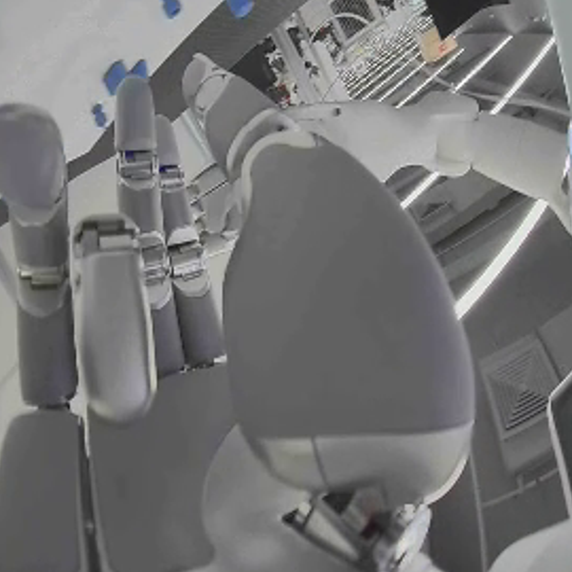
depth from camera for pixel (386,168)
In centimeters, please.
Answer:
40.2 centimetres
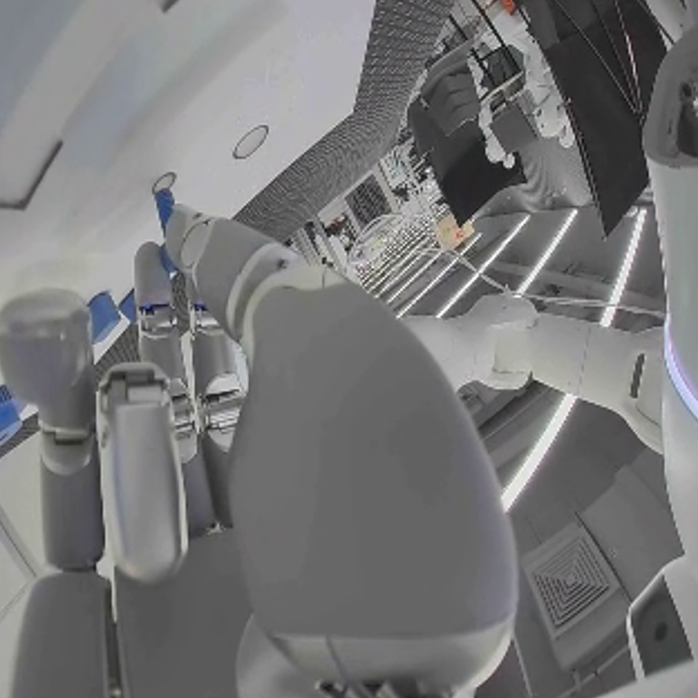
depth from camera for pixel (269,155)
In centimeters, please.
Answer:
17.1 centimetres
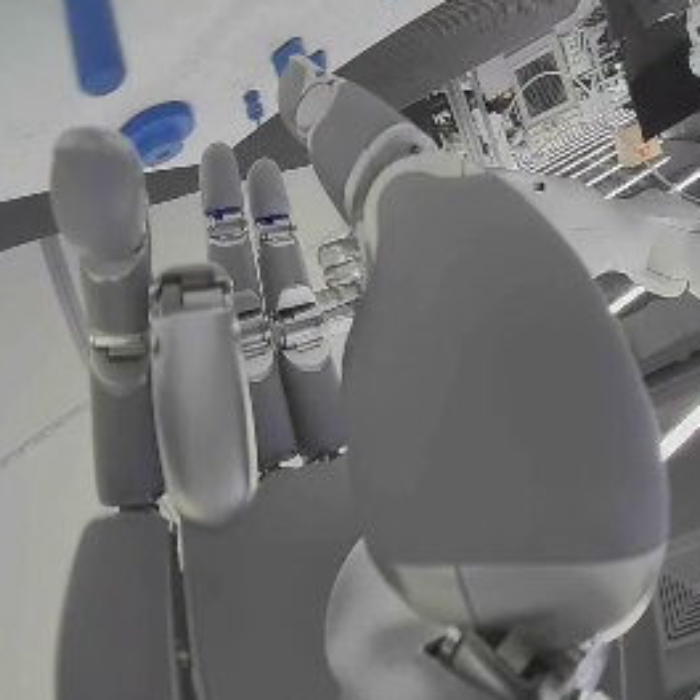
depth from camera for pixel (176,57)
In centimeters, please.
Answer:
14.9 centimetres
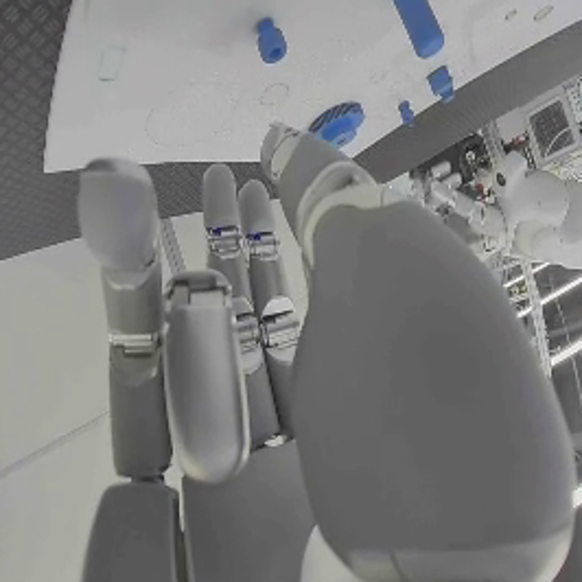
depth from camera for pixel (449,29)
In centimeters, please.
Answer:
16.7 centimetres
